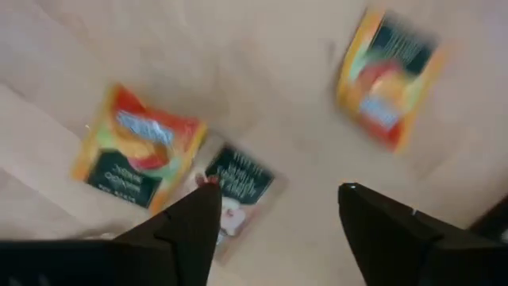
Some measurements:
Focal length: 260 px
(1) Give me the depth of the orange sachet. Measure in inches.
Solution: 6.5
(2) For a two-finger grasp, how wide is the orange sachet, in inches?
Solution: 2.6
